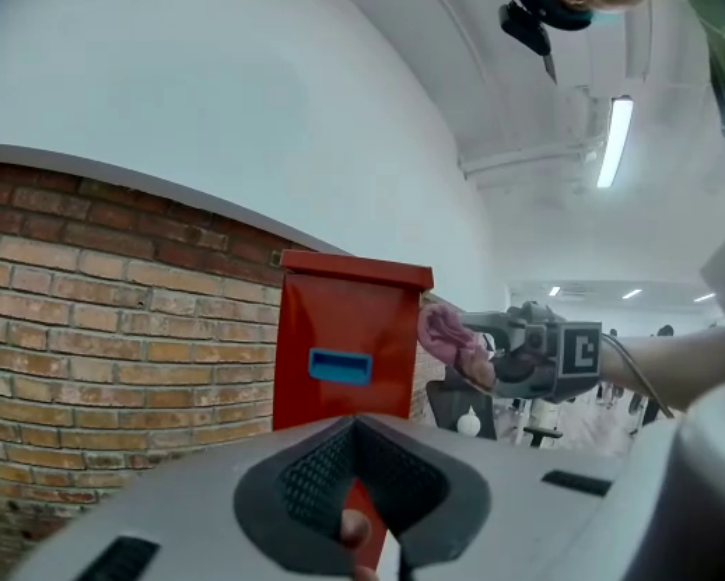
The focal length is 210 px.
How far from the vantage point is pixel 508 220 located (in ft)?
8.891

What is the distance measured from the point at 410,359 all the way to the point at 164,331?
0.544m

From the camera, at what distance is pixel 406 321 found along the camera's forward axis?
0.245 m

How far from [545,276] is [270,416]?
3.519 metres

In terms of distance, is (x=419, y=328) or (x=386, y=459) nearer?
(x=386, y=459)

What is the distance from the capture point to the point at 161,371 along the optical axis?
36.1 cm

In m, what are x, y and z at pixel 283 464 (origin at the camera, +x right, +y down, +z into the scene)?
(-0.028, 0.061, 0.057)

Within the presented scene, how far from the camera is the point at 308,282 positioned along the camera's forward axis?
0.271 metres

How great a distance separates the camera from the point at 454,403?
3.802 feet

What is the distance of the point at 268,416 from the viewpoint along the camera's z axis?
1.833 feet

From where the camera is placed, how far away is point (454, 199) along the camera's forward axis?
5.075ft

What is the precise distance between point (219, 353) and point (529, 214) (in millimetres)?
3691

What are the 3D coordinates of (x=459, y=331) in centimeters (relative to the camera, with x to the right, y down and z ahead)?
(11.5, 4.6, 23.5)

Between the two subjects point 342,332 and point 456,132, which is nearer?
point 342,332

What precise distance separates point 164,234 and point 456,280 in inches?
63.54

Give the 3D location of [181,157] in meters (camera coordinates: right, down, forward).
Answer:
(-0.362, -0.282, 0.312)

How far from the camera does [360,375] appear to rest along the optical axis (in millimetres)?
238

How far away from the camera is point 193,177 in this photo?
33.8cm

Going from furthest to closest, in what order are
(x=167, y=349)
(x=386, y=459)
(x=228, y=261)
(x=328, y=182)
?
(x=328, y=182) → (x=228, y=261) → (x=167, y=349) → (x=386, y=459)

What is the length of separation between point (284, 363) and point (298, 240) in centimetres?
43.1

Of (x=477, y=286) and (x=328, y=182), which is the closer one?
(x=328, y=182)

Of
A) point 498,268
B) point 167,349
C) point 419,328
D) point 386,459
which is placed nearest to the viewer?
point 386,459

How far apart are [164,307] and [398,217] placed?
2.917 feet
